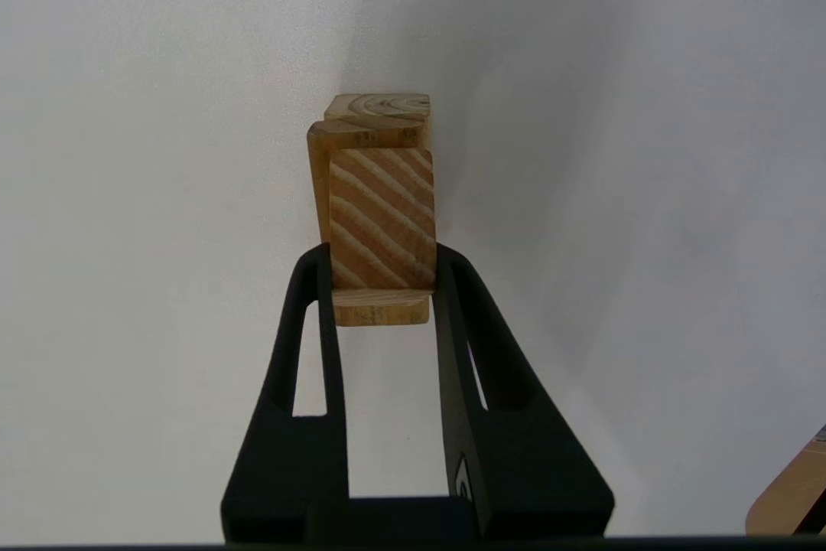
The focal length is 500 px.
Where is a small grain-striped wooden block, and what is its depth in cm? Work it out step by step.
Pixel: (382, 178)
Endpoints: (382, 148), (382, 288)
Size in the image = 288 - 148 = 140 px
True size ≈ 3.1 cm
Distance = focal length · true size / size in the image = 500 · 3.1 / 140 = 11.1 cm
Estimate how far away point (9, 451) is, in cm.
28.2
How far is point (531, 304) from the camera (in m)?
0.19
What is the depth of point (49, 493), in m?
0.30
